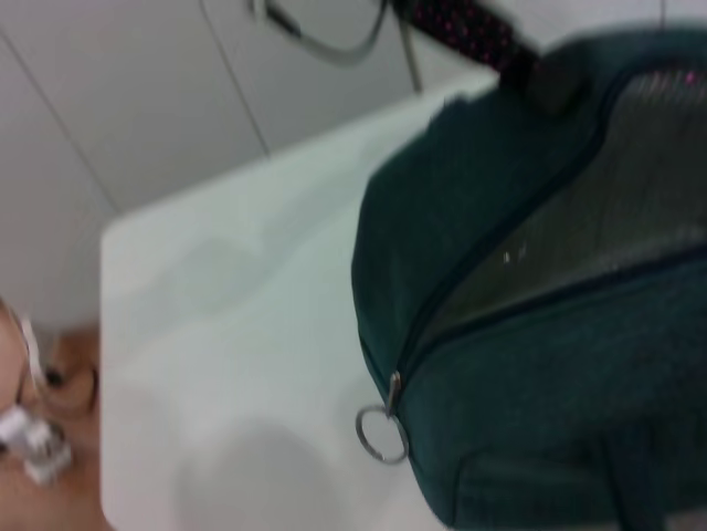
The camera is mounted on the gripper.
At what distance from the camera does the point at <179, 299> appear? Give it in m. Return JSON.

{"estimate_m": 0.59}

Can you tell me whether the point at <105, 247> or the point at <244, 146> is closer to the camera? Return JSON.

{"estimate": "point at <105, 247>"}

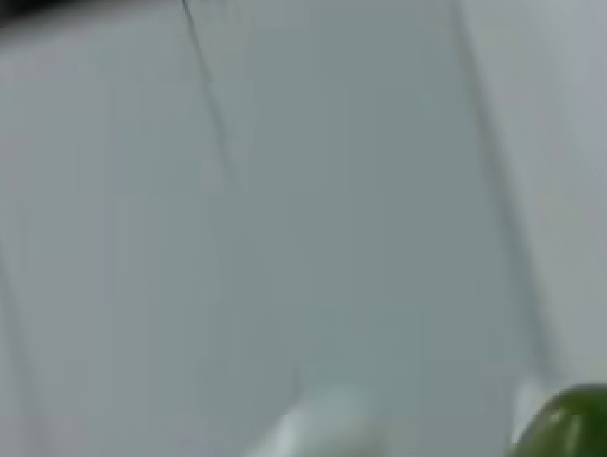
At what distance from the camera does the point at <483, 229> appear? Give it in m. Return JSON.

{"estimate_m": 1.48}

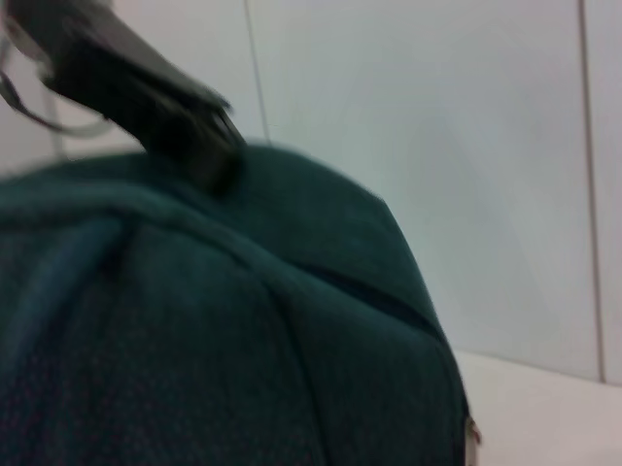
At what distance from the camera does the point at <473, 379> appear? Give it in m. Return JSON.

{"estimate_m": 0.50}

